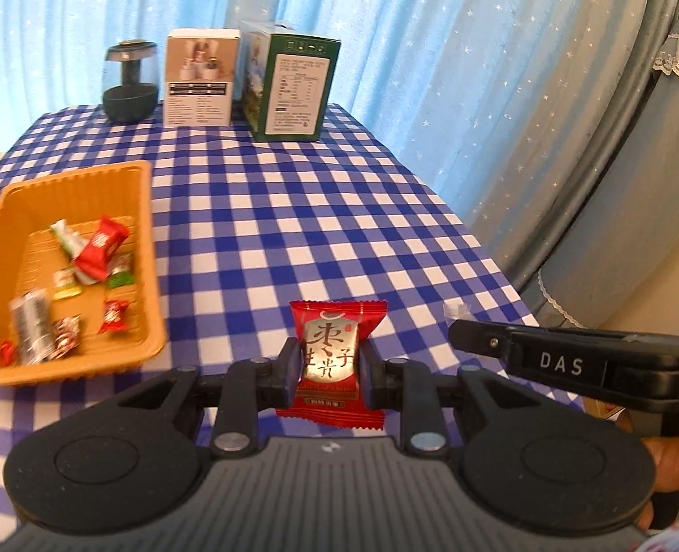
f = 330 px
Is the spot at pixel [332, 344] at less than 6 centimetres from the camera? no
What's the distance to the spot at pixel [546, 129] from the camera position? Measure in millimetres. 943 millimetres
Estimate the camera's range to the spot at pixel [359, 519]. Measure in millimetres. 43 millimetres
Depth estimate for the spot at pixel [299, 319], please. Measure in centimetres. 16 centimetres
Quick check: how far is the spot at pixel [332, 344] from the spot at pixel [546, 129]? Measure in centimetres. 122 centimetres
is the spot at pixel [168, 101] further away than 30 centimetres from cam yes
